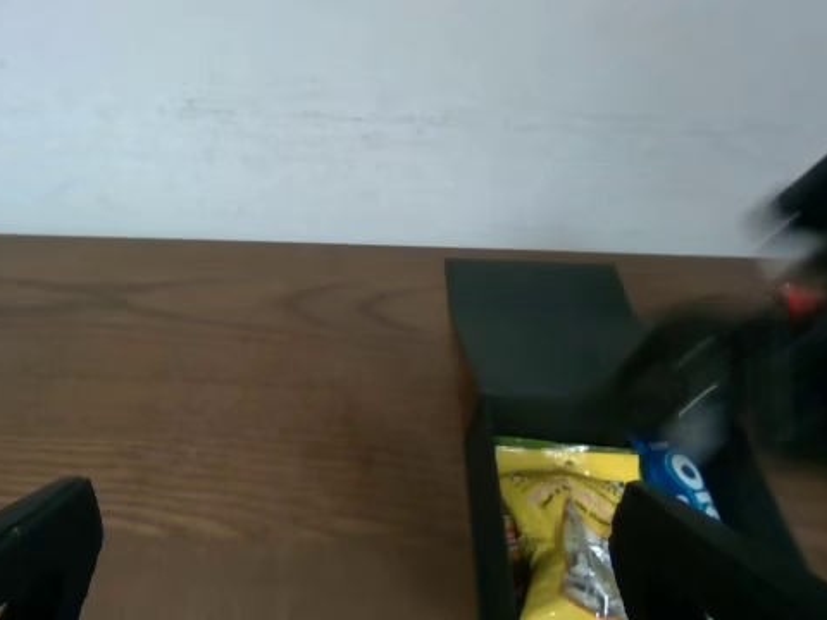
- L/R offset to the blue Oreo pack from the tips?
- 9.8 inches right, roughly.
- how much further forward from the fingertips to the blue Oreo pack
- About 10.6 inches.
